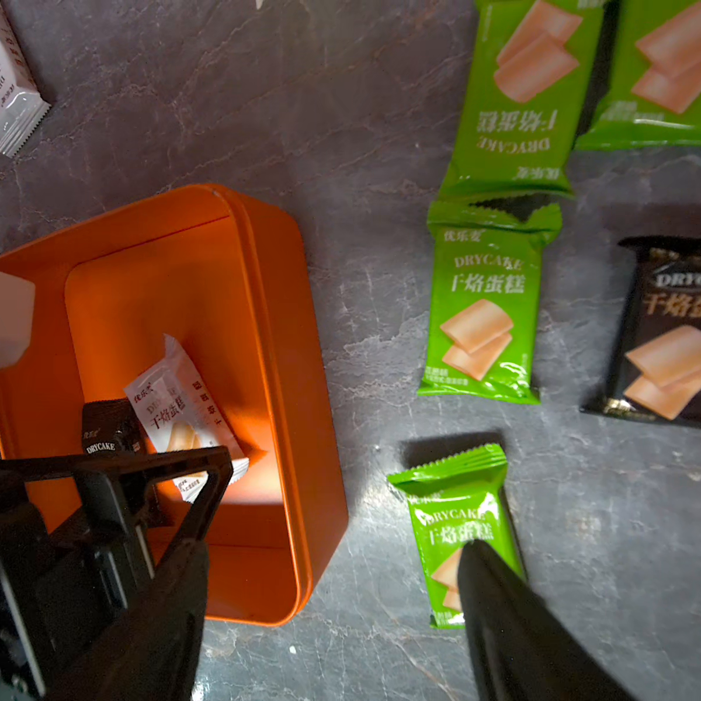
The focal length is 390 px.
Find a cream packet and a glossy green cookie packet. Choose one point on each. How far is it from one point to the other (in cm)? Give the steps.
Cream packet: pixel (181, 417), depth ≈ 23.3 cm
Glossy green cookie packet: pixel (535, 37), depth ≈ 15.1 cm
Offset in the image plane ≈ 22.4 cm
Depth offset = 23.3 - 15.1 = 8.2 cm
Total distance = √(offset in the image plane² + depth offset²) = √(22.4² + 8.2²) = 23.9 cm
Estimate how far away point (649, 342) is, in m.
0.15
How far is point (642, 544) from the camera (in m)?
0.17
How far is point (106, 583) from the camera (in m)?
0.13
